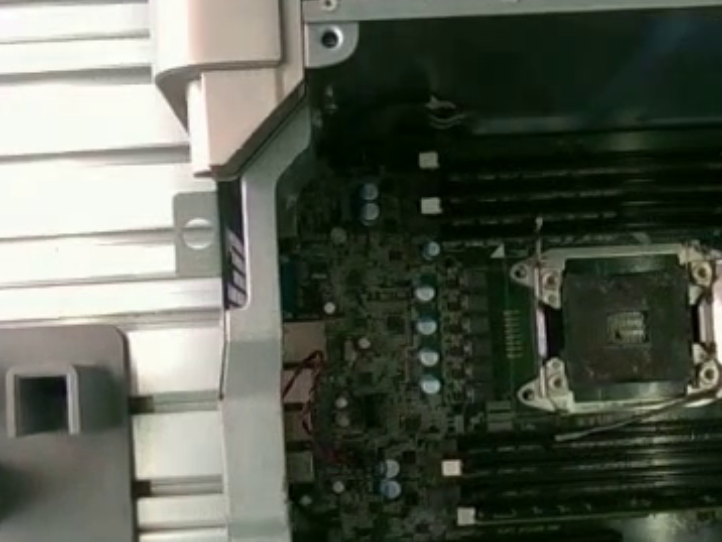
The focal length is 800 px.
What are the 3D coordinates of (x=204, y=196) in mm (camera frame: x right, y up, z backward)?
(-45, 21, -231)

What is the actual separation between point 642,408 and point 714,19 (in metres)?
0.180

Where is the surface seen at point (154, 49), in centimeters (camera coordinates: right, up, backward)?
(-5.8, 6.1, -22.9)

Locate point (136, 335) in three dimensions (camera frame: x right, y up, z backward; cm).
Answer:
(-10.7, -3.1, -37.8)

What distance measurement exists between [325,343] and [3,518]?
176mm

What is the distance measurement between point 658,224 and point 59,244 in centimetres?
28.0

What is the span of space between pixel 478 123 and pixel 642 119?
7.5cm

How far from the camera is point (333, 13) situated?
22.4 cm

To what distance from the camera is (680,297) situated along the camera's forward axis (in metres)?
0.366

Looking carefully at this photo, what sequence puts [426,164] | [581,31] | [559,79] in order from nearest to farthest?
[581,31] → [559,79] → [426,164]

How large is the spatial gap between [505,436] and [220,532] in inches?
5.53

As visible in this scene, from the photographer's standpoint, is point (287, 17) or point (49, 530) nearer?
point (287, 17)

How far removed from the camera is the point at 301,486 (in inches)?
13.49

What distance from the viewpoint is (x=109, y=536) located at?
1.184 ft

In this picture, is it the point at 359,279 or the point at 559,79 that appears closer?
the point at 559,79

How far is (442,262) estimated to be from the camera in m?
0.367

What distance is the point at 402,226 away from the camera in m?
0.367

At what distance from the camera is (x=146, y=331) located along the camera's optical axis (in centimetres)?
37.9

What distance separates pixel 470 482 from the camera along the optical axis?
35.0 centimetres

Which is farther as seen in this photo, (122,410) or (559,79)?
(122,410)

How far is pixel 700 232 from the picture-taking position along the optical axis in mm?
372

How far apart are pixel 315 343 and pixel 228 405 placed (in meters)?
0.126

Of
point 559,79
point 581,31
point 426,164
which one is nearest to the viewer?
point 581,31
